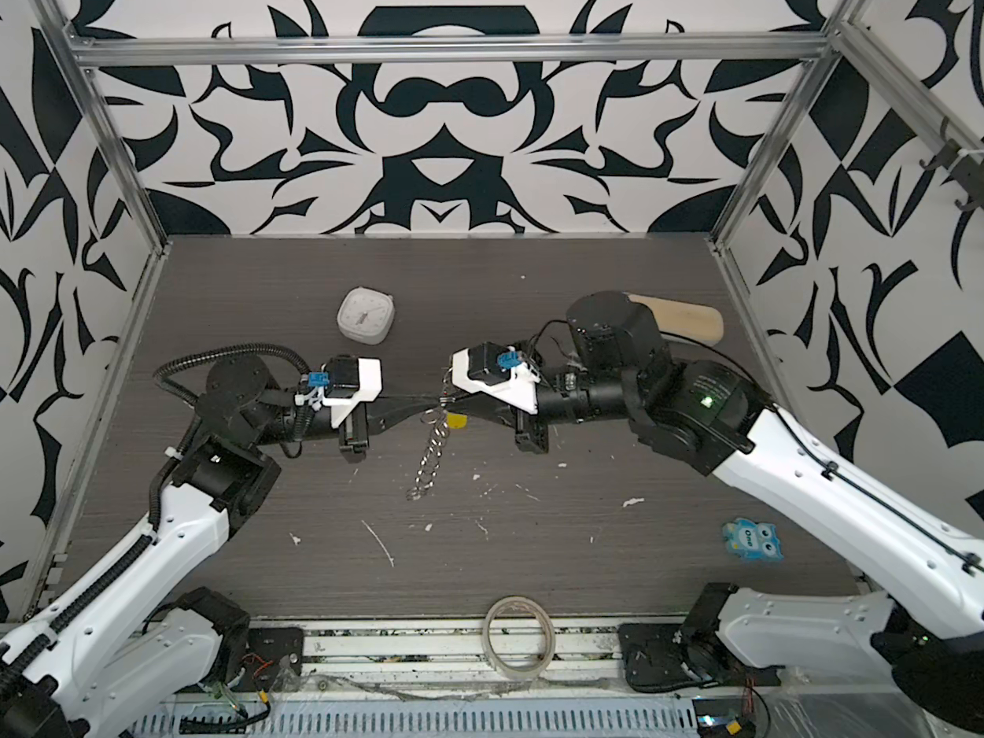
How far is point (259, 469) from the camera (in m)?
0.58
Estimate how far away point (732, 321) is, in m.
1.12
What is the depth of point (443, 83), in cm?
101.7
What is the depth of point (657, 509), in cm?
88.0
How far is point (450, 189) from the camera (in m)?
1.18
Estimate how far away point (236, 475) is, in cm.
56.6
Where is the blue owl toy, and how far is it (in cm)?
(761, 543), 83.3 cm
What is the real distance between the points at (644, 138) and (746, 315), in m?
0.40
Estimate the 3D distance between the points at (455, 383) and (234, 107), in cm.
73.7
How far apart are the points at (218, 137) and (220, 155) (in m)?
0.04
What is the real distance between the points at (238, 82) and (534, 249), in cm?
65.6
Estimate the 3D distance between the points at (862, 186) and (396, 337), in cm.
77.1
